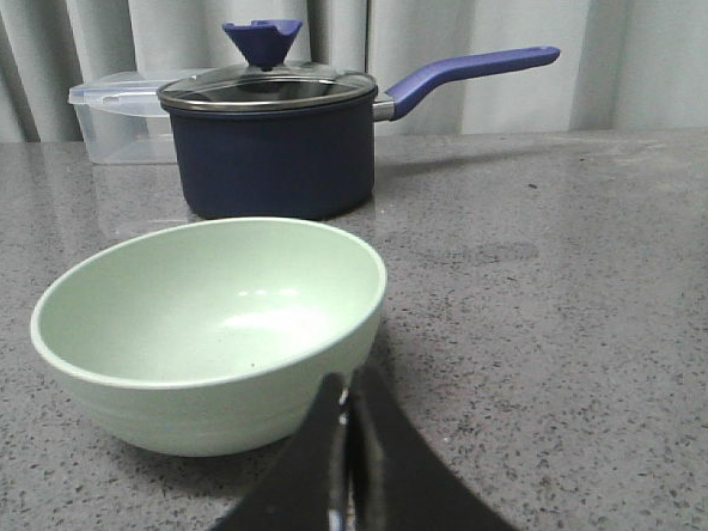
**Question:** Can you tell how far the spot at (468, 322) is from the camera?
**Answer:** 30.5 centimetres

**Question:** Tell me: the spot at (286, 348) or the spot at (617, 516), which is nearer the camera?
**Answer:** the spot at (617, 516)

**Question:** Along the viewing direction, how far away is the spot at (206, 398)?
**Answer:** 17.8 centimetres

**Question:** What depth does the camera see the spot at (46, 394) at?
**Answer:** 26.5 centimetres

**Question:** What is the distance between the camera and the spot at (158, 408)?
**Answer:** 17.9 centimetres

